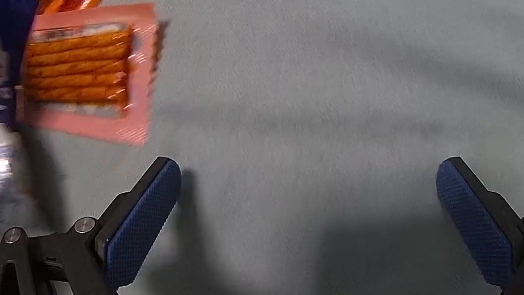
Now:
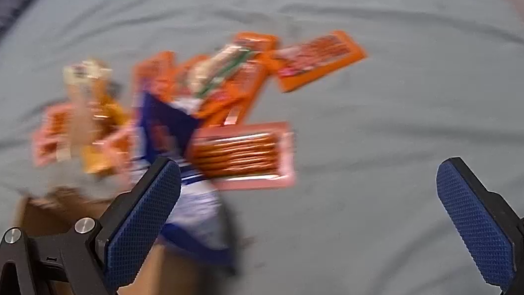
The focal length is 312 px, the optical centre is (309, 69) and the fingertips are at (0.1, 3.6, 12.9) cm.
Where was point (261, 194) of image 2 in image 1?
[90, 152]
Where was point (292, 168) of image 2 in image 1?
[144, 104]
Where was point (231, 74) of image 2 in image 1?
out of view
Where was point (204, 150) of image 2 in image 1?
[37, 53]
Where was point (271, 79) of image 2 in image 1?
out of view
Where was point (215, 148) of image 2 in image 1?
[48, 51]
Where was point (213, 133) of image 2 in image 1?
[52, 23]
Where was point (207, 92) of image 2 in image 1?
out of view
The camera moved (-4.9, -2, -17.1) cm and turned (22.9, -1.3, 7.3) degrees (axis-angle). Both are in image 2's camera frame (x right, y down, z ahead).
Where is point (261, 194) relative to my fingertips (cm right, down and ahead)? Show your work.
Same point in image 1: (90, 152)
Lens distortion: too large to triangulate
Depth by eye ≈ 25.9 cm
Right of the camera ≈ -4.2 cm
Down from the camera ≈ 11.1 cm
From the fingertips = (right, down, depth) - fingertips = (-4.2, 11.1, 25.9) - (0.1, 3.6, 12.9) = (-4.3, 7.5, 13.0) cm
Between the fingers? no
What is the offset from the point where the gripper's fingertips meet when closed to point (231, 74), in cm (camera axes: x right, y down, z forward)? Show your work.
Same point in image 1: out of view, so can't triangulate
Depth by eye ≈ 35.9 cm
Right of the camera = (x - centre x) * depth / focal length = (231 - 309) * 35.9 / 312 = -9.0 cm
Down from the camera = (y - centre y) * depth / focal length = (74 - 69) * 35.9 / 312 = 0.6 cm
From the fingertips = (right, down, depth) - fingertips = (-9.0, 0.6, 35.9) - (0.1, 3.6, 12.9) = (-9.1, -3.0, 23.0) cm
Between the fingers? no
